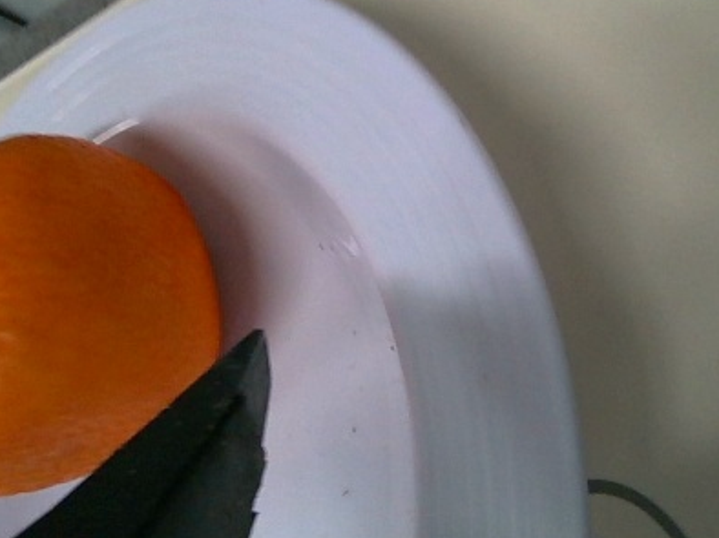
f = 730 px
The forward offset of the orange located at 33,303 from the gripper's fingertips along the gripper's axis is 0.022 meters.
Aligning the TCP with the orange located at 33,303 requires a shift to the left.
